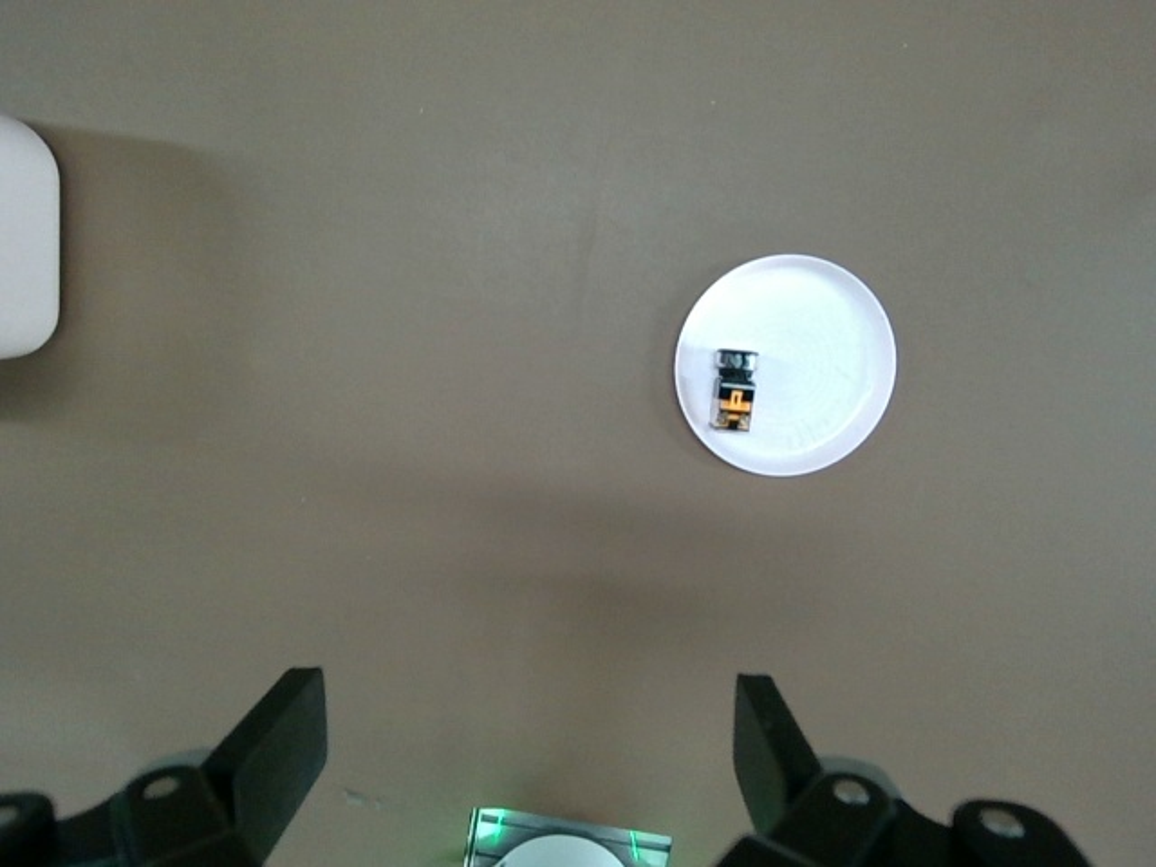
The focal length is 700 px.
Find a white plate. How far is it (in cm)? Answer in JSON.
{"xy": [801, 311], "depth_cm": 59.2}
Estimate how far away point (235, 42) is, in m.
0.57
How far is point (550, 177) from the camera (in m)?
0.58
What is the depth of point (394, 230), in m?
0.59
